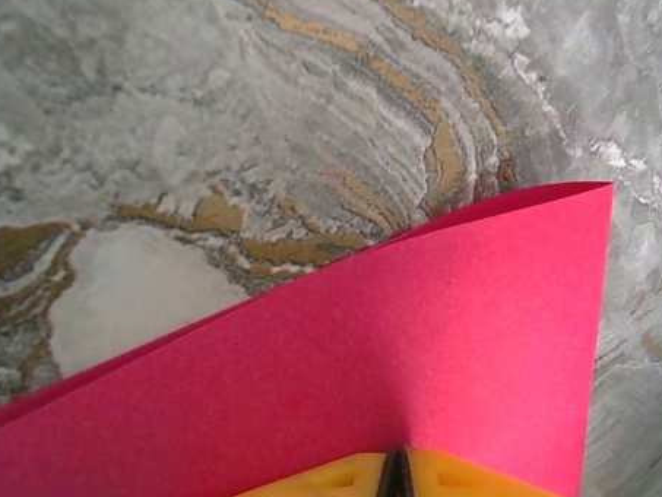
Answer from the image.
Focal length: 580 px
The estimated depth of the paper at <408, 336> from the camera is 0.08 m.
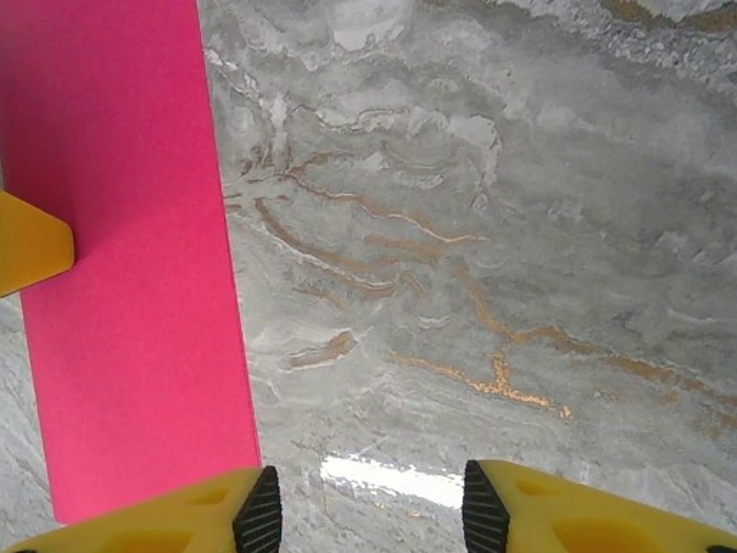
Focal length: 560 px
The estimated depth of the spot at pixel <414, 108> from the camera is 0.14 m.
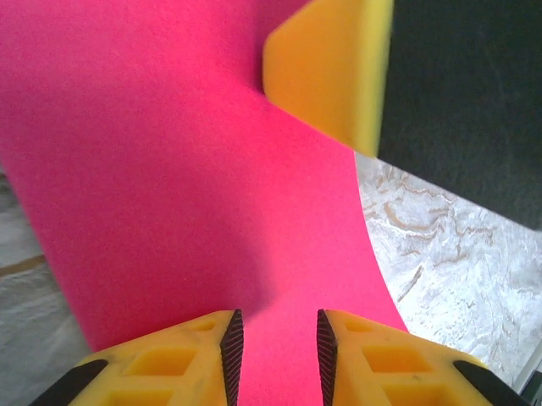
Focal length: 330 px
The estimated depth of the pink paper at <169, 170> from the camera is 0.08 m.
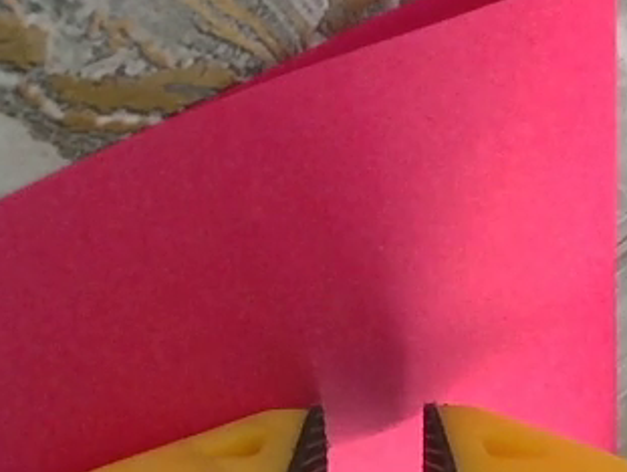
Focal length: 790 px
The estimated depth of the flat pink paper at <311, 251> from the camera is 0.08 m.
